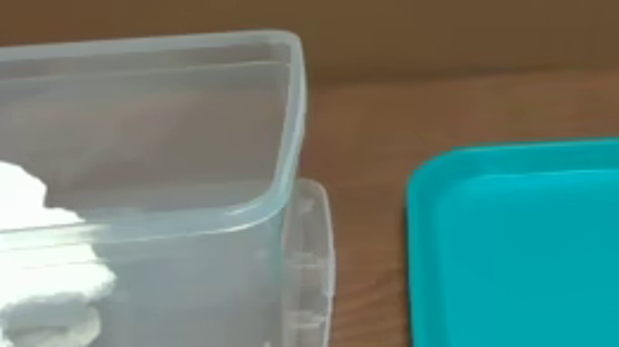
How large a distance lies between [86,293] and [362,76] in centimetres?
36.8

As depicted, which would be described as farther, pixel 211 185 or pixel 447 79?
pixel 447 79

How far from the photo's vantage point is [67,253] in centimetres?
27.7

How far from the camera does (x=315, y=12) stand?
59.6 centimetres

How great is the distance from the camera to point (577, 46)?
0.590 meters

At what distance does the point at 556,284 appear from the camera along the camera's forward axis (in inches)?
14.57

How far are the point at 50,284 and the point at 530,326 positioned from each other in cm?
20.2

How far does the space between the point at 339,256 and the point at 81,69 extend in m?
0.168

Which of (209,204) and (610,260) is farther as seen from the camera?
(209,204)

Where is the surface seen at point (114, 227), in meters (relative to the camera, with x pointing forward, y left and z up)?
(0.272, 0.063, -0.018)

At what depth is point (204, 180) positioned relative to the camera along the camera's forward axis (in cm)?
47.3

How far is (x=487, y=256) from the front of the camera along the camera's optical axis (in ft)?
1.302

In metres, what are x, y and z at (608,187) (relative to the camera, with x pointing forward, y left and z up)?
(0.439, -0.179, -0.008)

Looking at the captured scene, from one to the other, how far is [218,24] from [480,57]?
0.670 ft

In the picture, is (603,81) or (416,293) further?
(603,81)

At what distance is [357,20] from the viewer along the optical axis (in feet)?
1.955

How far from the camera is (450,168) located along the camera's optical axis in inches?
18.12

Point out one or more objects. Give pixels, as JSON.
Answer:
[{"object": "tub", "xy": [3, 227]}]
